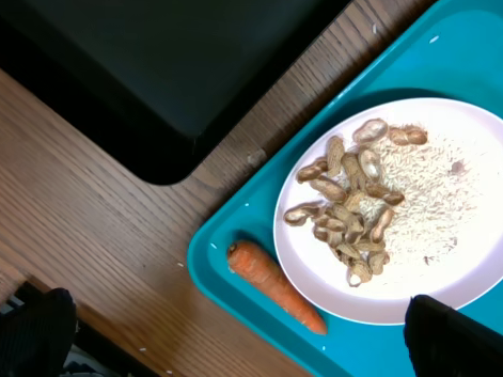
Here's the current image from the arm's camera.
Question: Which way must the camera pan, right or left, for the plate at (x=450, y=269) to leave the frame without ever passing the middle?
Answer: Left.

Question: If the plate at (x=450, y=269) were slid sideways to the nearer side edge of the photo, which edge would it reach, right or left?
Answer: Right.

